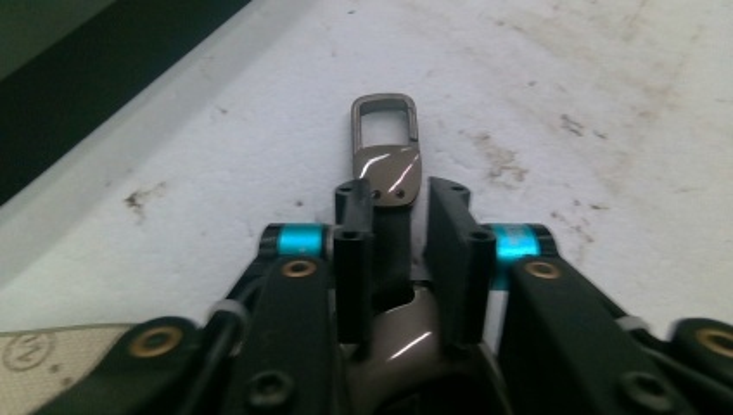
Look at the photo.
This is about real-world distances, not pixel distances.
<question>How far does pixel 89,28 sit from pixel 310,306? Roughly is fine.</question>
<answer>0.11 m</answer>
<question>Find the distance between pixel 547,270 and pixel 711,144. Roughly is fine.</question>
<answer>0.11 m</answer>
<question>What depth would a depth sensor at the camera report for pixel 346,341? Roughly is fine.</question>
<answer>0.07 m</answer>
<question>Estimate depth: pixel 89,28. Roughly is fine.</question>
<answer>0.11 m</answer>
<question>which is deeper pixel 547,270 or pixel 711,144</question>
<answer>Pixel 711,144</answer>
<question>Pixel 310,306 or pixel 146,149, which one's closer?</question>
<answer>Pixel 310,306</answer>
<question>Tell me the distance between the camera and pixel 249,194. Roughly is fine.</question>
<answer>0.12 m</answer>
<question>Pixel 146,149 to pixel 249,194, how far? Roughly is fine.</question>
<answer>0.04 m</answer>
